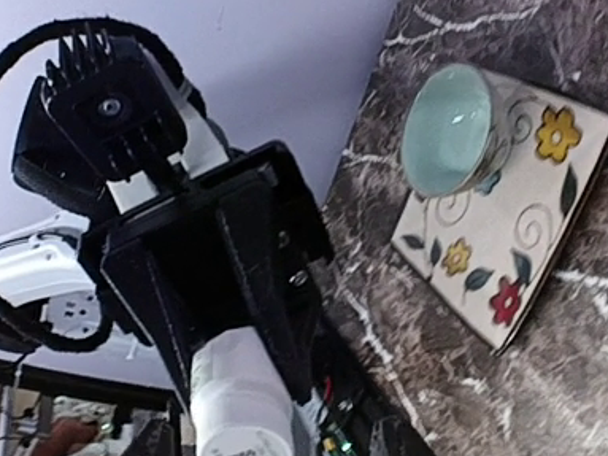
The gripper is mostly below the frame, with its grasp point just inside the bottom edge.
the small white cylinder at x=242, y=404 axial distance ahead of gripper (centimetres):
3.2
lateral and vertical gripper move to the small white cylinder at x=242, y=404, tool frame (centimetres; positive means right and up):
[-0.9, -2.7]
